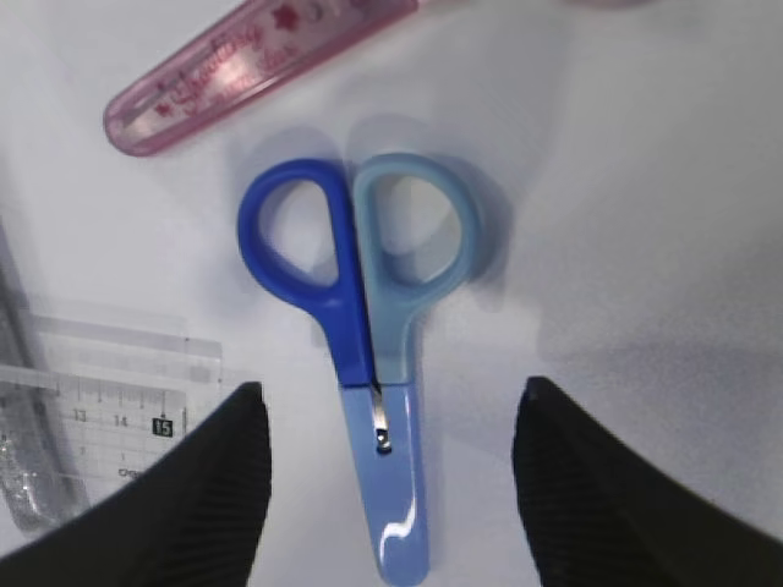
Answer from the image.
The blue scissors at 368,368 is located 2.2 cm from the end effector's fingertips.
